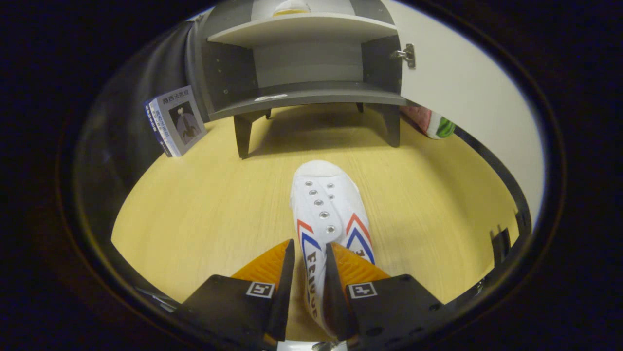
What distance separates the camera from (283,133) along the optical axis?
391mm

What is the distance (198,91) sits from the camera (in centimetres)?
52.8

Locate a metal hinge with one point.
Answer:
[407, 55]

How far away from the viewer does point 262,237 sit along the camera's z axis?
186mm

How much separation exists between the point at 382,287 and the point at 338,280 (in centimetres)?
2.9

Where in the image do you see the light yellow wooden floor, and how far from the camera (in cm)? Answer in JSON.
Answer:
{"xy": [194, 209], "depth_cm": 21.9}

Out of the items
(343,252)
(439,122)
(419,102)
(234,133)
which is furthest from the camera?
(234,133)

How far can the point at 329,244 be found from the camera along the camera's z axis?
13.0 cm

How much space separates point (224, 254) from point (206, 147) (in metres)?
0.39

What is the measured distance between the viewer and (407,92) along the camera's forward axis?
0.20 metres

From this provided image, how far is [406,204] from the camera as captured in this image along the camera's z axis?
207 mm

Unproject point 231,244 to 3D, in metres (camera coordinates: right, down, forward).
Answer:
(-0.112, 0.096, 0.176)

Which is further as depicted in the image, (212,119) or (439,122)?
(439,122)

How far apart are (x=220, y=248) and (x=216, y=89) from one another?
300 mm

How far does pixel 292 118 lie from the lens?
468 mm

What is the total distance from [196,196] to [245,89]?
318 millimetres

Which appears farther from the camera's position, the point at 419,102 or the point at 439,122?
the point at 439,122

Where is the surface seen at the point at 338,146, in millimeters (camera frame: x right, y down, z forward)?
(49, -86, 327)

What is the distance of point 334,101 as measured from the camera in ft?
0.73
